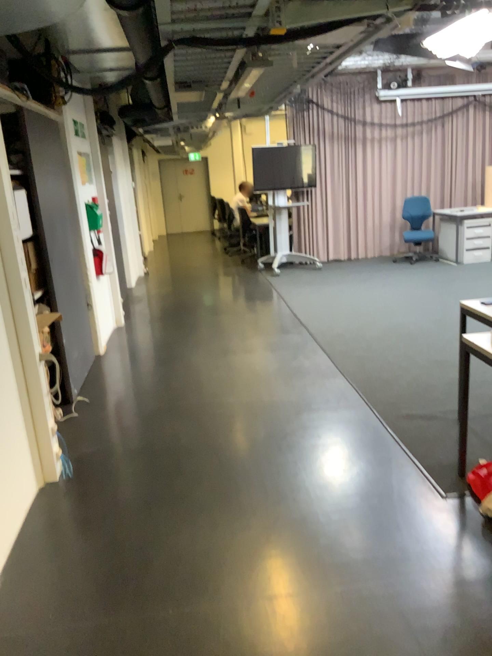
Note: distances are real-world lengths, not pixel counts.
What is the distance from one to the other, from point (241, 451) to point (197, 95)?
2444 millimetres

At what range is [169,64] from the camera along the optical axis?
2.79 m

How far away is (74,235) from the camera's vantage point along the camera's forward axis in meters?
4.36

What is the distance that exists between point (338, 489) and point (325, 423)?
76 centimetres

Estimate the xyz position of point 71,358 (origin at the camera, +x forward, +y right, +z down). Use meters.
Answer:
(4.00, -1.26, 0.28)

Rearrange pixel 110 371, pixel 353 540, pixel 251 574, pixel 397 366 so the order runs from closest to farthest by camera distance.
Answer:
pixel 251 574
pixel 353 540
pixel 397 366
pixel 110 371

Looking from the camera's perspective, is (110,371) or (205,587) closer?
(205,587)

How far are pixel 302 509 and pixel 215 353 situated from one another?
8.22 ft

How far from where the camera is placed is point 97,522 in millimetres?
2617

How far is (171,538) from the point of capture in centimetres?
247

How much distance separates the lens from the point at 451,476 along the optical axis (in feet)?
9.15

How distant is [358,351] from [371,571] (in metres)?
2.73

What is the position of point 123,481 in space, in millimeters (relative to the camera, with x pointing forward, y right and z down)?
(2961, -657, 868)

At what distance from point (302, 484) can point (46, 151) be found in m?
3.00

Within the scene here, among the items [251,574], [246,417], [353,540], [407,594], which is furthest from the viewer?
[246,417]

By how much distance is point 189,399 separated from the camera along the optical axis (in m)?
4.00

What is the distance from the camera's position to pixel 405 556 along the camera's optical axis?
7.41 ft

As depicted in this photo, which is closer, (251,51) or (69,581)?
(69,581)

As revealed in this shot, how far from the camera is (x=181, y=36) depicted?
229cm

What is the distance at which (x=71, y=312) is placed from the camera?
4094 millimetres

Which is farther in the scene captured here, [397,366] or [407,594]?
[397,366]

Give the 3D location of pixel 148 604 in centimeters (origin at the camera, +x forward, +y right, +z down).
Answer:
(209, -37, 108)

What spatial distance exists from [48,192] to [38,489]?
2182mm
